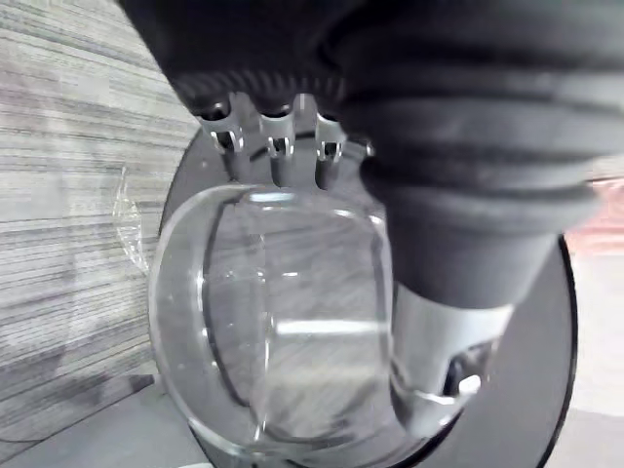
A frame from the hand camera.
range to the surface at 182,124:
61.3 centimetres
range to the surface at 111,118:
50.4 centimetres
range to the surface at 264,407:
16.1 centimetres
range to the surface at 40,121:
43.0 centimetres
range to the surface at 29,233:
41.9 centimetres
